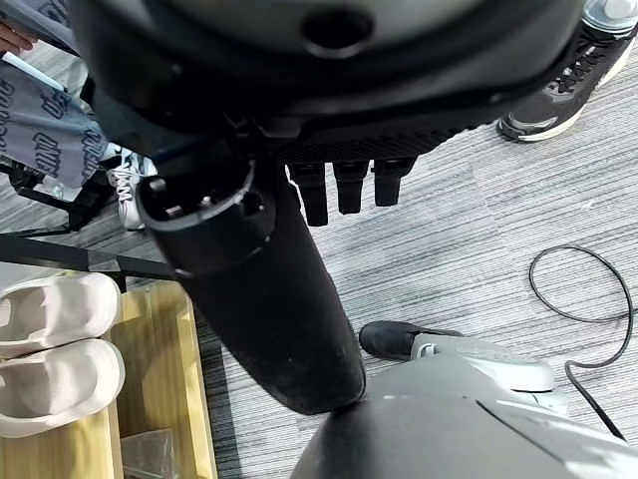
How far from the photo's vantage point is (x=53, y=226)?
884 millimetres

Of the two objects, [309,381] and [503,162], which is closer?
[309,381]

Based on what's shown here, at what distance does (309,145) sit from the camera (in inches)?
2.46

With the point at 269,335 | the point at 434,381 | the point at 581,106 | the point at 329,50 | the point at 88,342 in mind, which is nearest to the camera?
the point at 329,50

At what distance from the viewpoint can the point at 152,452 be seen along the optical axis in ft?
1.718

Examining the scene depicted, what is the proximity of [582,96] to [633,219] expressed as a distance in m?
0.217

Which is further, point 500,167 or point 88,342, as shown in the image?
point 500,167

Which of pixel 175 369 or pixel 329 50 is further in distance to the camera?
pixel 175 369

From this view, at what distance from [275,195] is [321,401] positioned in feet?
0.287

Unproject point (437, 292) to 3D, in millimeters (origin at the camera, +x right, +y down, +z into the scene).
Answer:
(219, 84, 552)

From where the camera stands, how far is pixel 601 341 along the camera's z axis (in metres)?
0.468

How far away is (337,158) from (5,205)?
55.76 inches

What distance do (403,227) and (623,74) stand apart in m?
0.456

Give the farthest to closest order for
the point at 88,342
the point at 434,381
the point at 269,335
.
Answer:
the point at 88,342, the point at 434,381, the point at 269,335

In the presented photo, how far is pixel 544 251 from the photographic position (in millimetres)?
511

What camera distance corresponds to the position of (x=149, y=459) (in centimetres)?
52.0

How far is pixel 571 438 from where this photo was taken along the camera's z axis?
83 mm

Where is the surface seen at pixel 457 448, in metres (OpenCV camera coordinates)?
(0.039, 0.057, 0.084)

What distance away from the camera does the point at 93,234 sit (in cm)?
83.3

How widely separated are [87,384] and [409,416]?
15.95 inches

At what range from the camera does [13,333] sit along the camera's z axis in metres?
0.382

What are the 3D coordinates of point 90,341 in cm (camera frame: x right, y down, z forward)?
(-28.7, 11.9, 37.6)

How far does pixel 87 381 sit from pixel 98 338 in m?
0.058
